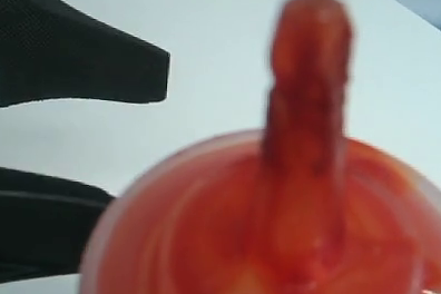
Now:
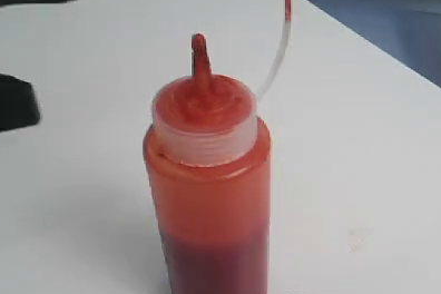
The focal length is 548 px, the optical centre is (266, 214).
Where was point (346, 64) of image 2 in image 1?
out of view
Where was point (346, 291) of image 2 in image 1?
out of view
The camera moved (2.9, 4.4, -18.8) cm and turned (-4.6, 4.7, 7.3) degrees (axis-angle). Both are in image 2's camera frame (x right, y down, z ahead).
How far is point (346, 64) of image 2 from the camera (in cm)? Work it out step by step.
In image 1: out of view, so can't triangulate
Estimated depth: about 65.0 cm
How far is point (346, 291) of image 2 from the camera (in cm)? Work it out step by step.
In image 1: out of view, so can't triangulate
Estimated depth: about 43.3 cm
